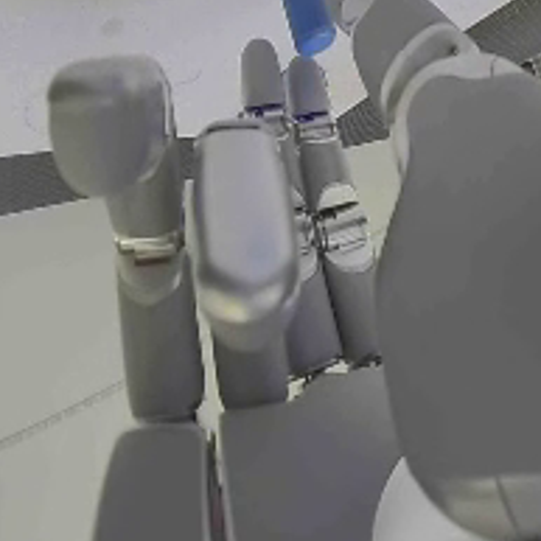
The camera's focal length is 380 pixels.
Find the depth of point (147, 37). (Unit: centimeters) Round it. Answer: 18
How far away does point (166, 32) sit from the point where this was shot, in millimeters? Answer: 176
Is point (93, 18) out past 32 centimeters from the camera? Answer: no
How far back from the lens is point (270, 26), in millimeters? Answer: 199
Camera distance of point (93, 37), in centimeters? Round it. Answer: 16
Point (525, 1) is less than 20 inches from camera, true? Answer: yes
